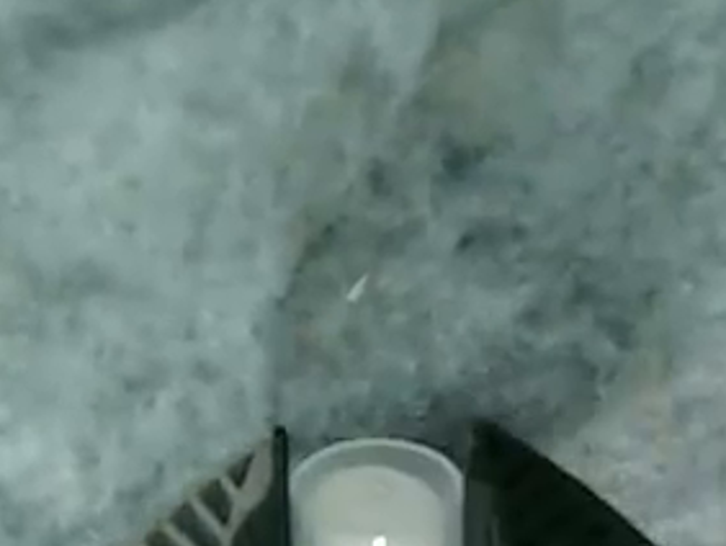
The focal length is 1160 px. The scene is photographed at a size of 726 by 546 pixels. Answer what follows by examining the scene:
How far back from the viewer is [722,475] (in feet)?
0.425

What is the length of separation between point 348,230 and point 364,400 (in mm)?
20

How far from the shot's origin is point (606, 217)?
4.75 inches

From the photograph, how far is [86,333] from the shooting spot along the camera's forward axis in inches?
5.01

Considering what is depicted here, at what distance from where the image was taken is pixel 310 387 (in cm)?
12.8

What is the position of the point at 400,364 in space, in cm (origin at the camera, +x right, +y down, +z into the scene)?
(0.4, 1.0, 12.7)

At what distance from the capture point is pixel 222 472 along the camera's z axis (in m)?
0.127

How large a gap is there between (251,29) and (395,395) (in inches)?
1.64

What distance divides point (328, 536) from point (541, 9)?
59 millimetres

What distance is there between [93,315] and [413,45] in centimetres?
4.5

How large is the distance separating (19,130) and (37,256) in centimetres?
1.3

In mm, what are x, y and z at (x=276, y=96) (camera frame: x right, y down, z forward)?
(-9, -18, 118)

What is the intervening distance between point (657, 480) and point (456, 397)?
1.00 inches

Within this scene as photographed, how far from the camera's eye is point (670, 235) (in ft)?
0.397

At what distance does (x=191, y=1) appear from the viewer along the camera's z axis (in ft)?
0.380

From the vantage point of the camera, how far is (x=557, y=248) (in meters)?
0.122

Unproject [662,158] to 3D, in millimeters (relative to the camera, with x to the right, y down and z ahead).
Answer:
(31, -12, 119)

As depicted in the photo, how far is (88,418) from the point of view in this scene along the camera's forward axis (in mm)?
130
